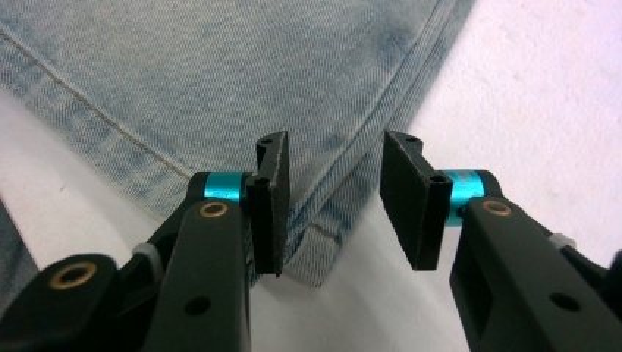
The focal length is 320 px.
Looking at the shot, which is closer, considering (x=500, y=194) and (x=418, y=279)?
(x=500, y=194)

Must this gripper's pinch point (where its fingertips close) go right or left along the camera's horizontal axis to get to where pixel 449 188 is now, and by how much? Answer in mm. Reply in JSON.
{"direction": "right", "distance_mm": 24}

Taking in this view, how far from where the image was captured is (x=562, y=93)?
139 millimetres

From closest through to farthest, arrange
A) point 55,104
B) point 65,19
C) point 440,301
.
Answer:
1. point 440,301
2. point 55,104
3. point 65,19

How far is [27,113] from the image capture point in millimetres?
138

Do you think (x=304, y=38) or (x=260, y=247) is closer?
(x=260, y=247)

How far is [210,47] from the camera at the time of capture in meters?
0.141

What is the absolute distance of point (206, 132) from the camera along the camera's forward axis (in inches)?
4.88

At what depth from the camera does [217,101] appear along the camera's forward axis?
13.0 cm

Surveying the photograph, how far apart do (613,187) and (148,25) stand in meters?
0.206

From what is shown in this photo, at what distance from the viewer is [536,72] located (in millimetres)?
144

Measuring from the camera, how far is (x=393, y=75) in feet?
0.424

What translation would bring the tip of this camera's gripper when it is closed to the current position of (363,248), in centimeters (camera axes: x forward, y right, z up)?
(0.1, 1.0, -1.9)

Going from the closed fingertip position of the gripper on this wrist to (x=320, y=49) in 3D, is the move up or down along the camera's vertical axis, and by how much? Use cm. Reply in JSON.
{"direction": "up", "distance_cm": 6.1}

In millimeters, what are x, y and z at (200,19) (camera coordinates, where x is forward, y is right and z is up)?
(150, -52, 74)

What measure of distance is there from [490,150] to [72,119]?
17.0 centimetres

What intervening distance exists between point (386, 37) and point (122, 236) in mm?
133

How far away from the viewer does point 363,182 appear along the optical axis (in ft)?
0.367

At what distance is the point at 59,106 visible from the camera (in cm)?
13.0

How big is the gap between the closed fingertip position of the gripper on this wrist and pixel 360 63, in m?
0.059

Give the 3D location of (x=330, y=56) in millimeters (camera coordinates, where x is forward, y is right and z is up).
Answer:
(136, 9, 51)

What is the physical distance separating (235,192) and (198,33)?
0.100 meters

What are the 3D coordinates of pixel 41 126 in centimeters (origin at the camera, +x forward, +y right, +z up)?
(13.4, -11.4, 2.1)

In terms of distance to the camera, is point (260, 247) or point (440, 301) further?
point (440, 301)

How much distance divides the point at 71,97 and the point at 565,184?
0.659 ft

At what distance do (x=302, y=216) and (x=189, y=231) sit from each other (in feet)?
0.151

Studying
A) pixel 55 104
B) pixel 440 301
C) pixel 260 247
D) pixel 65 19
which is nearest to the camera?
pixel 260 247
